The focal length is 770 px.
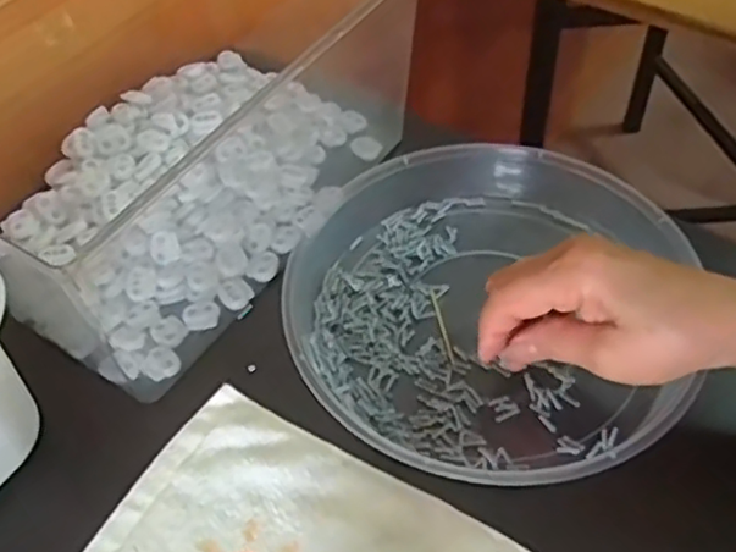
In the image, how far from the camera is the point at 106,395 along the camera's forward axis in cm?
43.9

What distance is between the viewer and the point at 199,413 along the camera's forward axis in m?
0.431

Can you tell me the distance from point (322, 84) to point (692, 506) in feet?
1.257

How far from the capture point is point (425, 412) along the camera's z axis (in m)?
0.423

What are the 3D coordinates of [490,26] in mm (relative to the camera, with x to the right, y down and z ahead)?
(228, -465, 1429)

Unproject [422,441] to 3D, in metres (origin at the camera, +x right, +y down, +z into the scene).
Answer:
(0.029, 0.088, 0.409)

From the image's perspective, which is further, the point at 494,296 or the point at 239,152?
the point at 239,152

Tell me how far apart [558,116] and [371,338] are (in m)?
1.433

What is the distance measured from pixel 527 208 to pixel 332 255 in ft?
0.453

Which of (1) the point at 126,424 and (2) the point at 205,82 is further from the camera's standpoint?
(2) the point at 205,82

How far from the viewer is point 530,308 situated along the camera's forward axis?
37.1cm

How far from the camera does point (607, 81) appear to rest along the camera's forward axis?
1638 millimetres

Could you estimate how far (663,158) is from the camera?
1.690m

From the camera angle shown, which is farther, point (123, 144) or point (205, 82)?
point (205, 82)

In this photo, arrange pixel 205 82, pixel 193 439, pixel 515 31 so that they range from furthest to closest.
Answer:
1. pixel 515 31
2. pixel 205 82
3. pixel 193 439

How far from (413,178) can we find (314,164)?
7.6cm

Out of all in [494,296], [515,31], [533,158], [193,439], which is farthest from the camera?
[515,31]

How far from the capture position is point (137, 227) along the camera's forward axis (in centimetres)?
49.3

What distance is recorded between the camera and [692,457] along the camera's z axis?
41.6 centimetres

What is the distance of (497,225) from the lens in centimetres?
51.2

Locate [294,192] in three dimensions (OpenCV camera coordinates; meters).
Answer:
(-0.050, -0.058, 0.528)

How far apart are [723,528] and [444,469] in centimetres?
15.7

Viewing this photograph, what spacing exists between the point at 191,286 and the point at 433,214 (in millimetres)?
167
